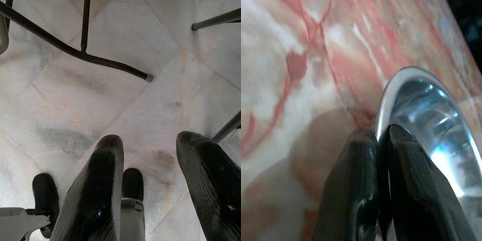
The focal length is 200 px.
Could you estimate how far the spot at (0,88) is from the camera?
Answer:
741 mm
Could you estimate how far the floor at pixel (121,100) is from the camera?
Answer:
683 mm
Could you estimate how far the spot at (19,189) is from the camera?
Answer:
674 mm
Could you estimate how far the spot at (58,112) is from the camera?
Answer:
700 mm
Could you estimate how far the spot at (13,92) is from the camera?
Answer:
733 mm
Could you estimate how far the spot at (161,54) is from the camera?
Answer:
695 mm
